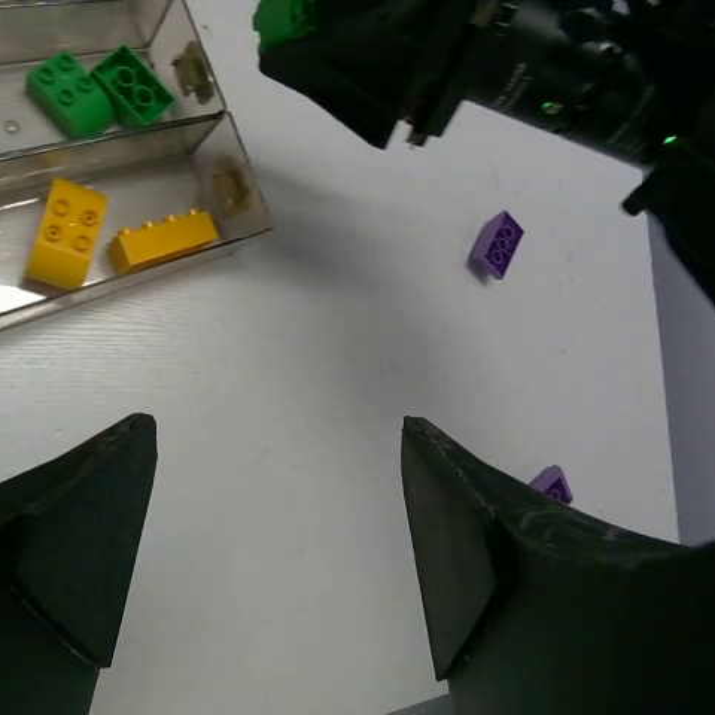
If the green lego seen at 61,88 were pushed a little toward the right edge of the frame, would it get farther from the centre?
Answer:
No.
If something struck the green lego seen at 61,88 on its right as seen in the photo, would the green lego seen at 61,88 move toward the middle or the edge of the frame?
Answer:
The edge.
If someone blew on the green brick seen at 134,90 from the side facing away from the middle of the photo, which way would it drift in the image, left or right?
Answer:
Right.
Where would you grab the yellow lego seen at 67,234, its left or right side, to pull it in toward the middle of the image?
Answer:
Right.
